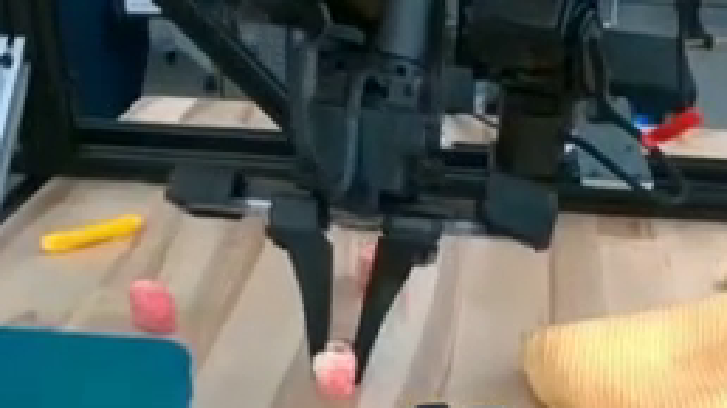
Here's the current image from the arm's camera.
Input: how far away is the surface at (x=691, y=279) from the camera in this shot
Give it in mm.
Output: ~569 millimeters
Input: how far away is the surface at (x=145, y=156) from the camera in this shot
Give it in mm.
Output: ~701 millimeters
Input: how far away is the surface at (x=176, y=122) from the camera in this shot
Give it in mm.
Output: ~799 millimeters
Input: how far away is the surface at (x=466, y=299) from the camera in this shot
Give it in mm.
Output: ~548 millimeters
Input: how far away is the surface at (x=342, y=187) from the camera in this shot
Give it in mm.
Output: ~404 millimeters
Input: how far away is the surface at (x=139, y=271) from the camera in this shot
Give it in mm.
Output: ~578 millimeters
